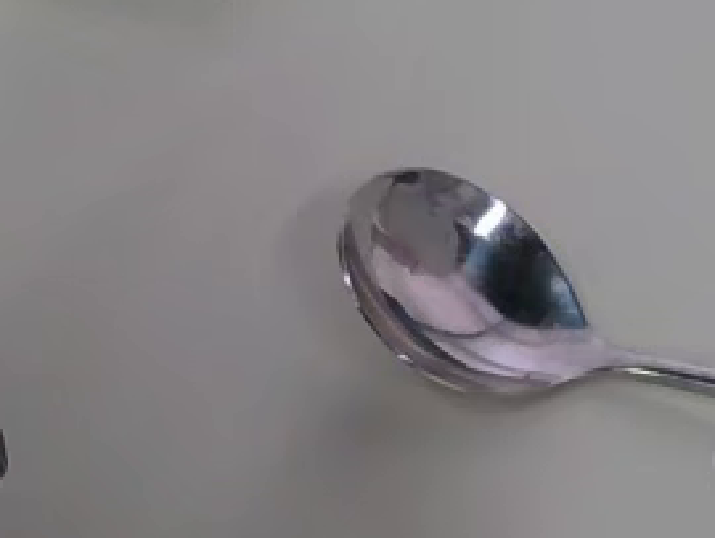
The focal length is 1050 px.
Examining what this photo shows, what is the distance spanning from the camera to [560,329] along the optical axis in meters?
0.194

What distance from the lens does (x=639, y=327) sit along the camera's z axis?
0.661 ft

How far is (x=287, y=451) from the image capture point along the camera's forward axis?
181 mm

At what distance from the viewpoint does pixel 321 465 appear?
0.587ft

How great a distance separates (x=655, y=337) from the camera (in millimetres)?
200

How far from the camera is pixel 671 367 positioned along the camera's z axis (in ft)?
0.632

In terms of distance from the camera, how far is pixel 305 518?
171 millimetres

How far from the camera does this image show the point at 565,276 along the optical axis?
19.8 cm

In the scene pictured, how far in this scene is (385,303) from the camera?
193mm
